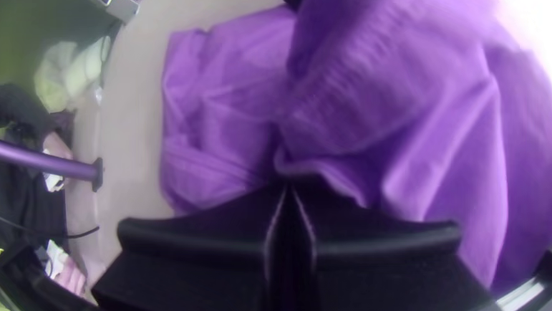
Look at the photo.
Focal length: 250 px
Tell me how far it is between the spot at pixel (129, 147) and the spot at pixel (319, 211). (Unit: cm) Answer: 26.9 centimetres
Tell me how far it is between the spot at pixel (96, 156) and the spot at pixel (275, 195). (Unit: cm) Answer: 40.3 centimetres
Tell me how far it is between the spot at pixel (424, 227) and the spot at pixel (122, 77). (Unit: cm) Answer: 40.4 centimetres
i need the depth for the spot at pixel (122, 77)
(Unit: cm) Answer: 31.4 centimetres
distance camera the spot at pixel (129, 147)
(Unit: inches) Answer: 10.2 inches
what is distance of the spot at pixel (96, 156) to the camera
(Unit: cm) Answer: 34.2 centimetres
